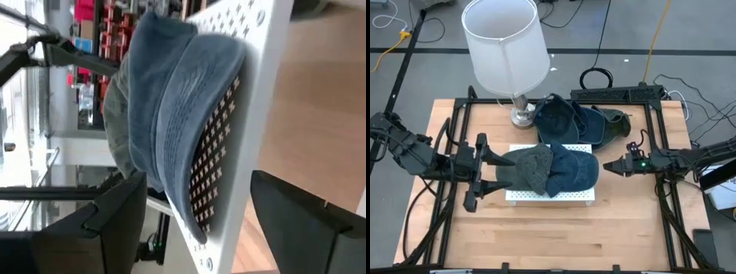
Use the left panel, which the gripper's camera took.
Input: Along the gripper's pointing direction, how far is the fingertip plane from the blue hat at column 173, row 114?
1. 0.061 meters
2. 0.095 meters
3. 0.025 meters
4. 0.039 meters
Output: 1
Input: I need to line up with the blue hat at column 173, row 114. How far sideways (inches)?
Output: left: 0.4 inches
